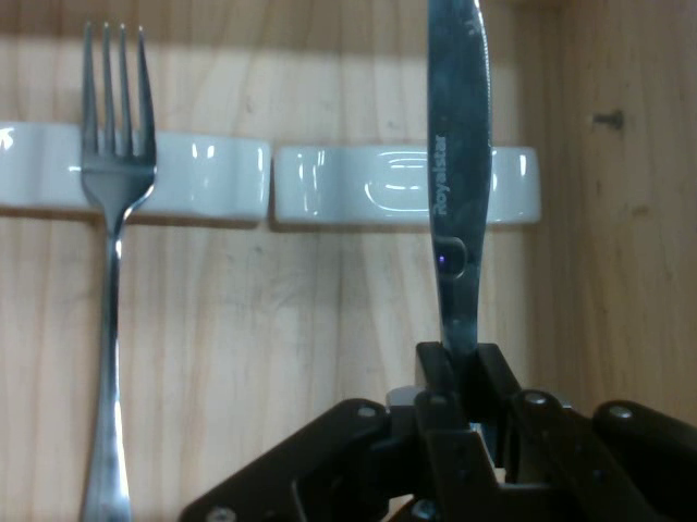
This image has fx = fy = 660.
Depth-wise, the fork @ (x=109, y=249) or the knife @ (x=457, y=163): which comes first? The knife is closest.
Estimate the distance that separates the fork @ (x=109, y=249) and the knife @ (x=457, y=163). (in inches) Roughly 6.0 inches in a straight line.
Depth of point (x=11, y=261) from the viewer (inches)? The camera is 10.3 inches from point (x=11, y=261).
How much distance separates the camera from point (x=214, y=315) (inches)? Approximately 10.6 inches.
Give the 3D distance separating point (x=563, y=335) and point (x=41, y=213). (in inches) Estimated: 8.8 inches.
